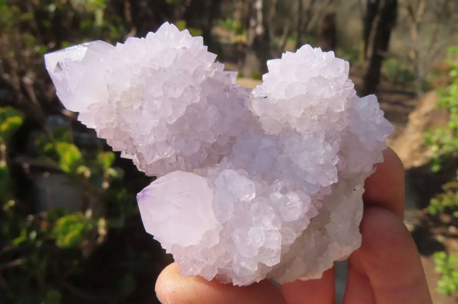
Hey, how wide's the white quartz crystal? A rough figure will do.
3 inches
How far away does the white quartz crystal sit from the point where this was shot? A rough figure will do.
5 inches
